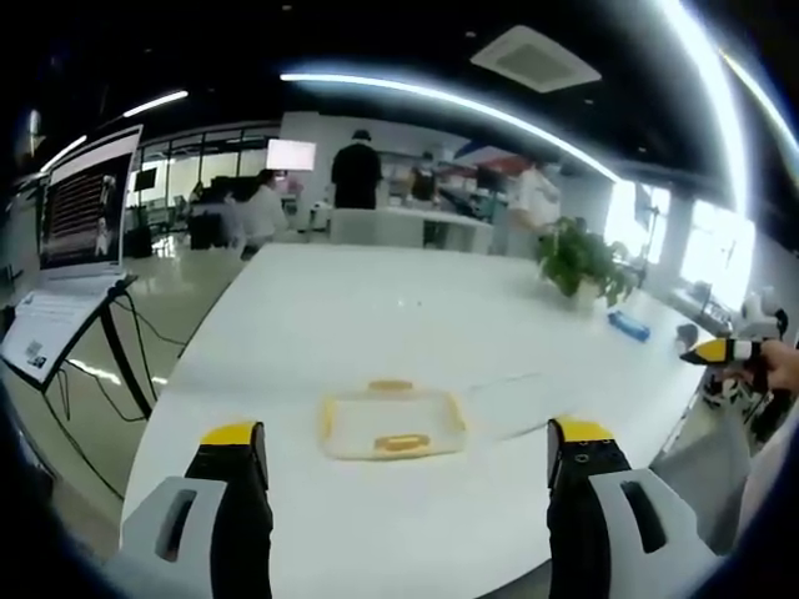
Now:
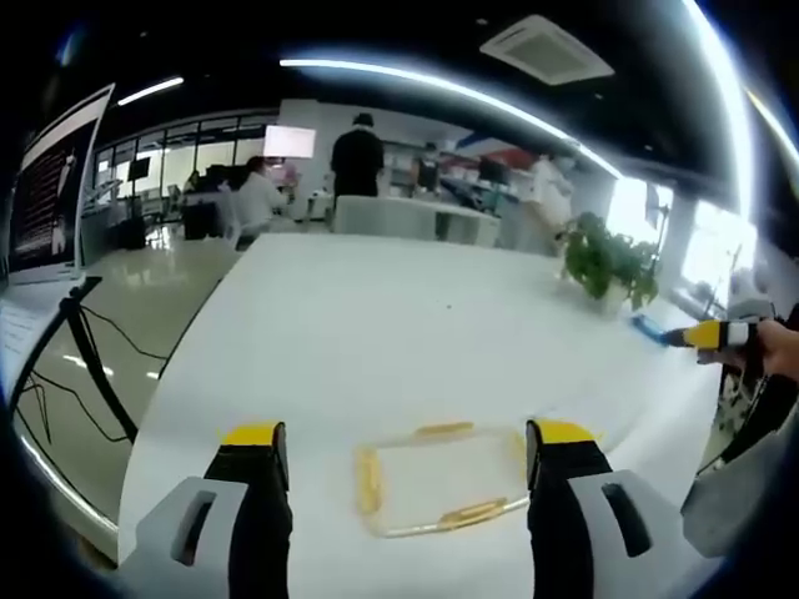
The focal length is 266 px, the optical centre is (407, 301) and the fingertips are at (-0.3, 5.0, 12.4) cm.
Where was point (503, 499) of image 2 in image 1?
[426, 437]
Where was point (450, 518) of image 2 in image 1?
[382, 445]
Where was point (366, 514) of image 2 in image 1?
[321, 440]
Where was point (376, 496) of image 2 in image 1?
[329, 427]
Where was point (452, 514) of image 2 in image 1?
[383, 441]
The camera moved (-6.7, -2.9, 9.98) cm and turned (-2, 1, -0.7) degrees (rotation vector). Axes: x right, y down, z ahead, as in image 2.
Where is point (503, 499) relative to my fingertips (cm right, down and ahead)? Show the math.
Match in image 1: (426, 437)
Lens distortion: too large to triangulate
Estimated depth ≈ 16.8 cm
Right of the camera ≈ 8.2 cm
Down from the camera ≈ 16.9 cm
Offset = (right, down, depth) − fingertips = (8.2, 16.9, 16.8) − (-0.3, 5.0, 12.4) = (8.5, 11.9, 4.4) cm
Would the fingertips close on that exact spot? no
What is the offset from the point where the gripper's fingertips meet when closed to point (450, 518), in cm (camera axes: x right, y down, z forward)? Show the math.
Match in image 1: (382, 445)
Lens distortion: too large to triangulate
Estimated depth ≈ 15.8 cm
Right of the camera ≈ 3.4 cm
Down from the camera ≈ 17.4 cm
Offset = (right, down, depth) − fingertips = (3.4, 17.4, 15.8) − (-0.3, 5.0, 12.4) = (3.7, 12.4, 3.4) cm
Would the fingertips close on that exact spot? no
